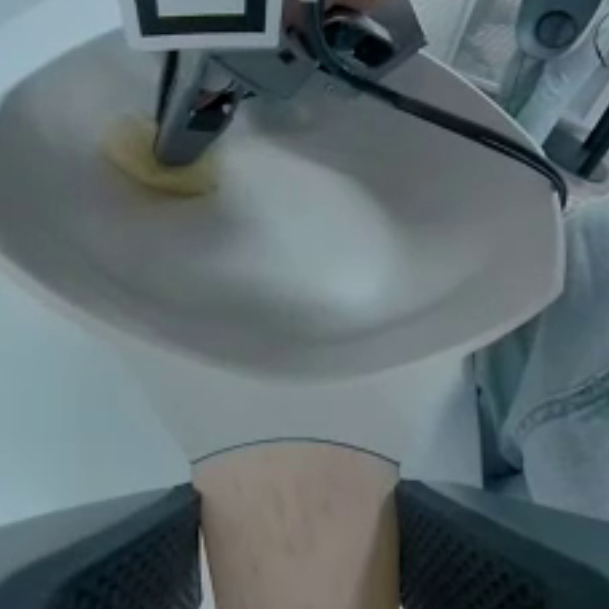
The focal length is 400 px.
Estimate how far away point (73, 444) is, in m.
0.195
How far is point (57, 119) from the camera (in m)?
0.225
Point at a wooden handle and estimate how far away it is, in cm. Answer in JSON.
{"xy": [299, 519], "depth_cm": 8.6}
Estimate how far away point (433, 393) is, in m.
0.233
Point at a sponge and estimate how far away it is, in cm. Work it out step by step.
Location: (132, 138)
Edges: (107, 131), (213, 189)
Size in pixels = sqrt((213 - 107)^2 + (189 - 131)^2) = 121 px
Physical size ≈ 8.6 cm
Distance = focal length * physical size / size in pixels = 400 * 8.6 / 121 = 28.4 cm
